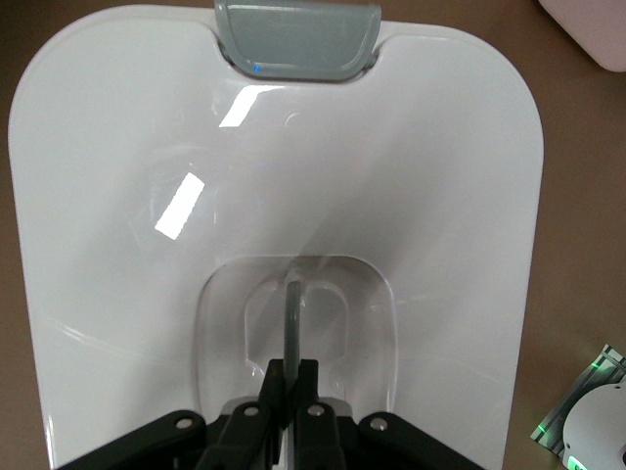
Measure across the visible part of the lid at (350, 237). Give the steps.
Actual size ≈ 22.1 cm
Edge pixels: (20, 236), (534, 238)
Size in pixels = √((534 - 20)² + (238 - 236)²) = 514 px
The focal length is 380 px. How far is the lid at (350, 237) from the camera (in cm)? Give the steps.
Depth = focal length · actual size / size in pixels = 380 · 22.1 / 514 = 16.3 cm
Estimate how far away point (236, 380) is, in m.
0.190
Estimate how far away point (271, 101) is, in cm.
15.3
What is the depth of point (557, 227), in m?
0.514
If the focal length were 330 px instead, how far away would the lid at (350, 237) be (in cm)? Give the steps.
Depth = focal length · actual size / size in pixels = 330 · 22.1 / 514 = 14.2 cm
